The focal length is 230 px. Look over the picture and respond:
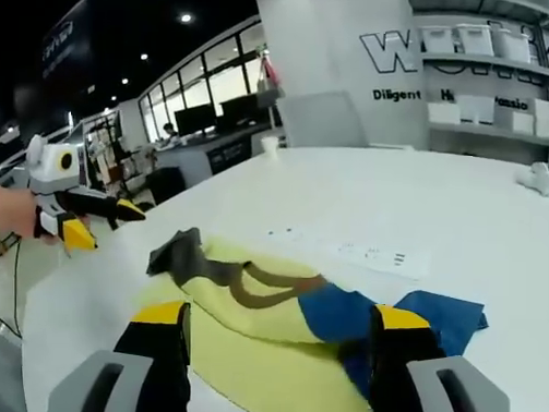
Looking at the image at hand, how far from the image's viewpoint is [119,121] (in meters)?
2.39

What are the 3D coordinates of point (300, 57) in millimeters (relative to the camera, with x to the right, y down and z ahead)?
(282, -1617, 2128)

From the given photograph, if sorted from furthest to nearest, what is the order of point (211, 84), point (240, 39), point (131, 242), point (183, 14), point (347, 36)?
1. point (211, 84)
2. point (240, 39)
3. point (183, 14)
4. point (347, 36)
5. point (131, 242)

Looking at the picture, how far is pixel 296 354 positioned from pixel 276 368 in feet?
0.08

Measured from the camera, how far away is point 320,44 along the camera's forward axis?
6.445 feet

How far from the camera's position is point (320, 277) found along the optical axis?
0.26 metres

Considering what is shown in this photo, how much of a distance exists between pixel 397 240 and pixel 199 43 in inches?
192.41

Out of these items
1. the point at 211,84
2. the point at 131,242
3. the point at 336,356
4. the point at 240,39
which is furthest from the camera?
the point at 211,84

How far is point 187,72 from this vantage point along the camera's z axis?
4229 millimetres

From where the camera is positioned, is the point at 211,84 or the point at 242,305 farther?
the point at 211,84

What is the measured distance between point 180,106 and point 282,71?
3.53 meters

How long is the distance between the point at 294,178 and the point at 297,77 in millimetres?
2094

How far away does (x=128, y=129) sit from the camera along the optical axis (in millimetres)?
5211

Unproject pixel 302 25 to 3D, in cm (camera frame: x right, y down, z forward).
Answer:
(30.2, -194.9, 192.5)

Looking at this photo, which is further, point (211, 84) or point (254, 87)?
point (211, 84)

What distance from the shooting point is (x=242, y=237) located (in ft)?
1.39

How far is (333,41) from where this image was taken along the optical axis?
195.6 centimetres

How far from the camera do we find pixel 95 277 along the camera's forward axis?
37.2 centimetres

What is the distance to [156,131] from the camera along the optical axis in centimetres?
546.4

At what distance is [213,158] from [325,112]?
1.39m

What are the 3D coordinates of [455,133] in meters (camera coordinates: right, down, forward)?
(1.673, -0.663, 1.575)

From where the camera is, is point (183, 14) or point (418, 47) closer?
point (418, 47)

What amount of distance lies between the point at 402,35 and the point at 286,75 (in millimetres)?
1371
